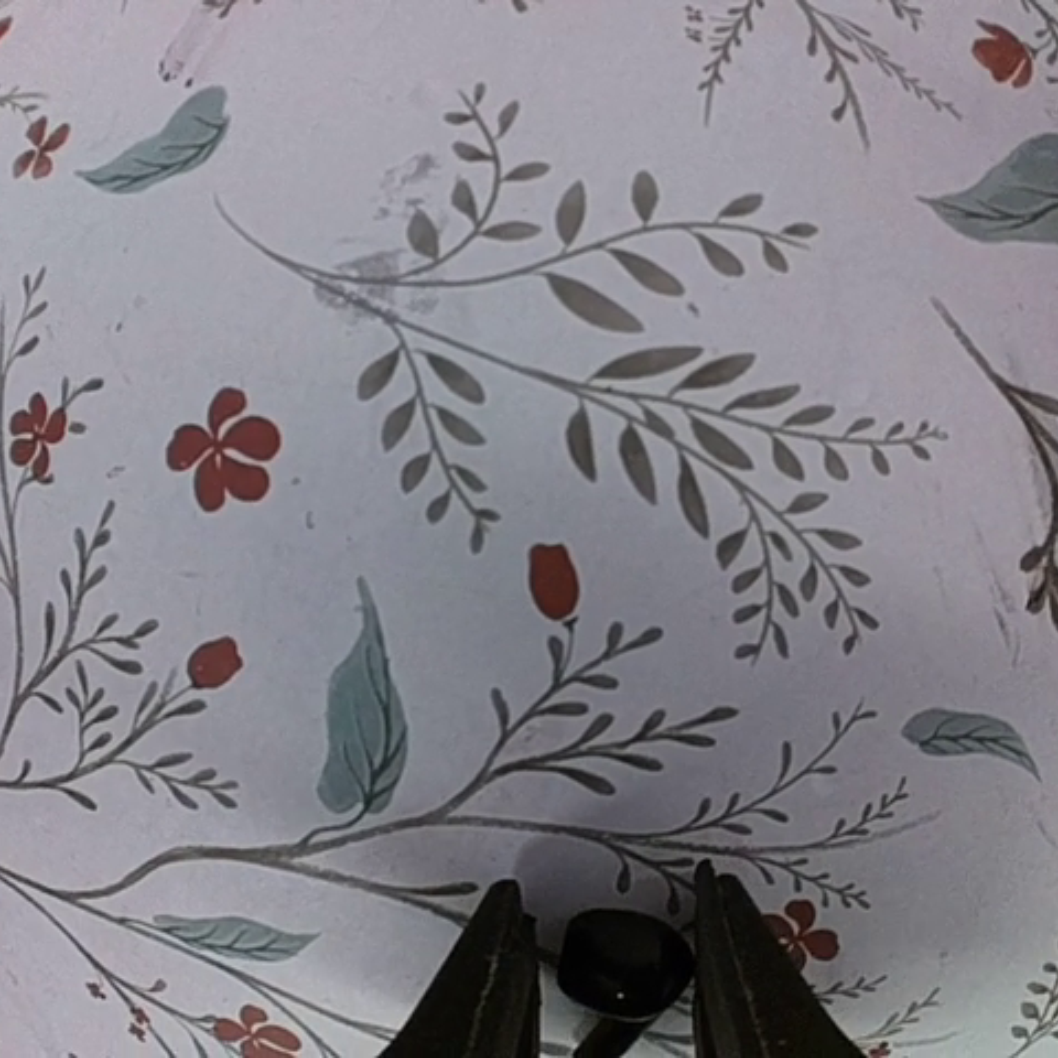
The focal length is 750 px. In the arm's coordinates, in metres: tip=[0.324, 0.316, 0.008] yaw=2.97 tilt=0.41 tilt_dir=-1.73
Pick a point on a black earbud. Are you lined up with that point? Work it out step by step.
Black earbud: at (624, 964)
Where the gripper would land: (613, 905)
Error right in the picture ~ 0.001 m
Error up in the picture ~ 0.006 m, ignoring height (the point only appears below the landing spot because of the viewpoint)
Picture right, in the arm's axes = (cos(yaw), sin(yaw)) = (cos(2.97), sin(2.97)) = (-0.985, 0.171)
Picture up, in the arm's axes = (-sin(yaw), cos(yaw)) = (-0.171, -0.985)
Move = error right * picture right + error up * picture up = 0.001 * (-0.985, 0.171) + 0.006 * (-0.171, -0.985) = (-0.002, -0.006) m
New position = tip + move = (0.324, 0.316) + (-0.002, -0.006) = (0.322, 0.310) m
Distance to move = sqrt((-0.002)**2 + (-0.006)**2) = 0.006 m
Lined up (within 0.02 m)? 0.006 < 0.02, so yes
